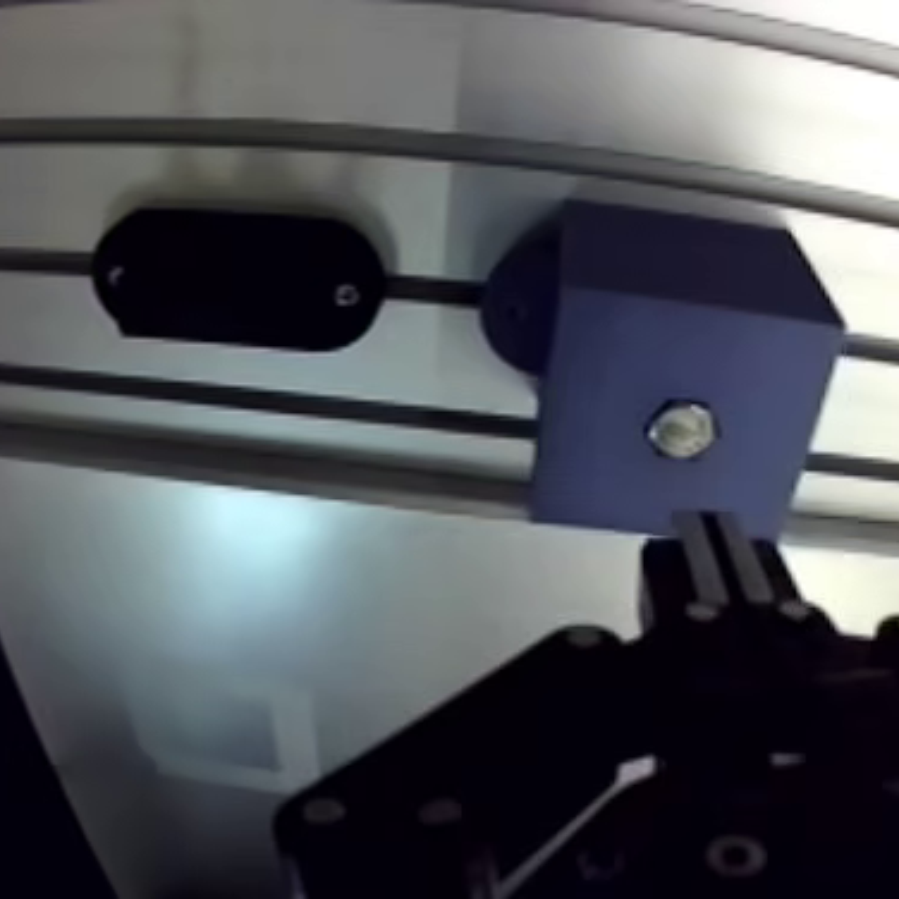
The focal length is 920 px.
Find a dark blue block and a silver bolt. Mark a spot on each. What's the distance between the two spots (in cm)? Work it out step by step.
Dark blue block: pixel (696, 323), depth ≈ 22.8 cm
Silver bolt: pixel (685, 422), depth ≈ 24.3 cm
Difference in the image plane ≈ 2.4 cm
Depth difference = 24.3 - 22.8 = 1.5 cm
Total distance = sqrt(difference in the image plane^2 + depth difference^2) = sqrt(2.4^2 + 1.5^2) = 2.8 cm
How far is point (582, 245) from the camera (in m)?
0.247
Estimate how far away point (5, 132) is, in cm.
27.0
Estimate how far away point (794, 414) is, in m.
0.241
